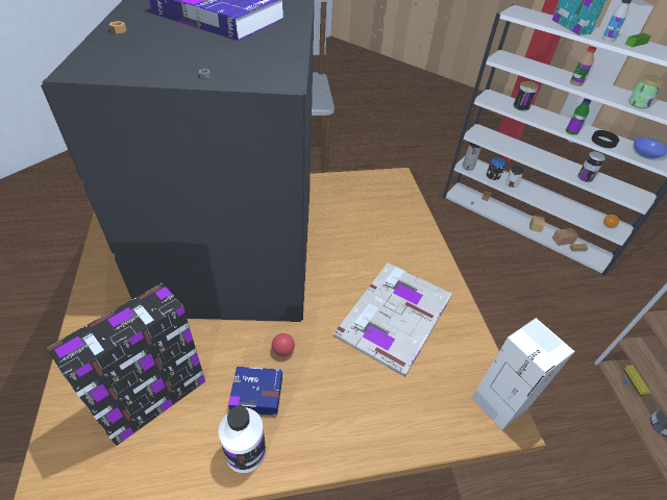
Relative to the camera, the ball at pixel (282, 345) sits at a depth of 81.4 centimetres.
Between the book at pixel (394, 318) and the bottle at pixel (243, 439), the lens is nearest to the bottle.
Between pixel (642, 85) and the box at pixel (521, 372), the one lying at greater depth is pixel (642, 85).
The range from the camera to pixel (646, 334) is 193.5 centimetres.
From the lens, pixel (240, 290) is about 82.6 centimetres away.
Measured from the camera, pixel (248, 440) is 63.3 centimetres away.
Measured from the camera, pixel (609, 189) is 199.3 centimetres away.
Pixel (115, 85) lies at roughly 54.6 centimetres from the camera.
